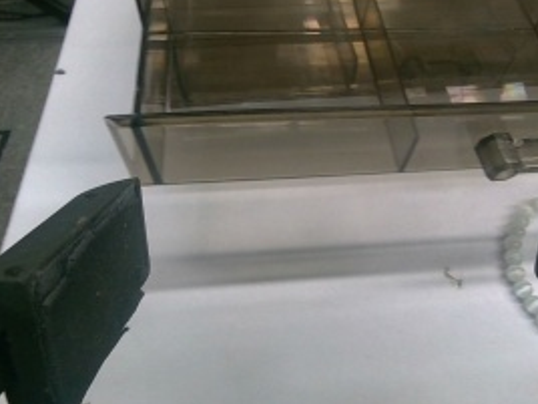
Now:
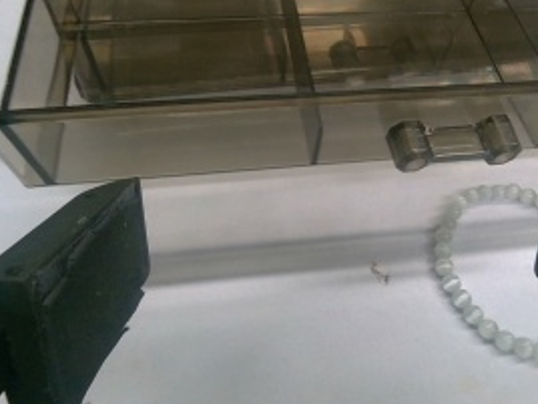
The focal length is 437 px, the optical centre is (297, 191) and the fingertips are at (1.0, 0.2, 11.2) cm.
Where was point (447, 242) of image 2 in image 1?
[517, 249]
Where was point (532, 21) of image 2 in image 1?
out of view
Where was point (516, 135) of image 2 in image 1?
out of view
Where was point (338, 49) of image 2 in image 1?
[406, 62]
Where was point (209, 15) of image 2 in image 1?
[289, 27]
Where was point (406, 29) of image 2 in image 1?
[472, 44]
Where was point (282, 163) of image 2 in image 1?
[371, 170]
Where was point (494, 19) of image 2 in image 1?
out of view
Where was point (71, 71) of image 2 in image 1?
[167, 78]
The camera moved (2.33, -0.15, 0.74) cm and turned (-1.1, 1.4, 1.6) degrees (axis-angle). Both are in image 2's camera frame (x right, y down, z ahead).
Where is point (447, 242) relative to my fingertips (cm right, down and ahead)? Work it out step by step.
In image 1: (517, 249)
Lens distortion: small
Corrected for the turn = (517, 249) rotated by (1.1, -1.4, -1.6) degrees = (505, 234)
Parallax in x = 505 - 447 = 58 px
Pixels from centre = 505 - 297 = 208 px
Depth = (focal length * move right - pixels from centre * move ahead) / parallax = (437 * 2.33 - 208 * 0.74) / 58 = (1018.21 - 153.92) / 58 = 864.29 / 58 = 14.9 cm
Right of the camera = (x - centre x) * depth / focal length = (447 - 297) * 14.9 / 437 = 5.1 cm
Down from the camera = (y - centre y) * depth / focal length = (242 - 191) * 14.9 / 437 = 1.7 cm
Offset = (right, down, depth) - fingertips = (5.1, 1.7, 14.9) - (1.0, 0.2, 11.2) = (4.1, 1.5, 3.7) cm
Between the fingers? no
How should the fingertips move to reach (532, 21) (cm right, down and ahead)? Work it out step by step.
In image 1: out of view, so can't triangulate
Estimated depth ~ 17.8 cm
Right of the camera = (x - centre x) * depth / focal length = (532 - 297) * 17.8 / 437 = 9.6 cm
Down from the camera = (y - centre y) * depth / focal length = (21 - 191) * 17.8 / 437 = -6.9 cm
Offset = (right, down, depth) - fingertips = (9.6, -6.9, 17.8) - (1.0, 0.2, 11.2) = (8.6, -7.1, 6.6) cm
Between the fingers? no
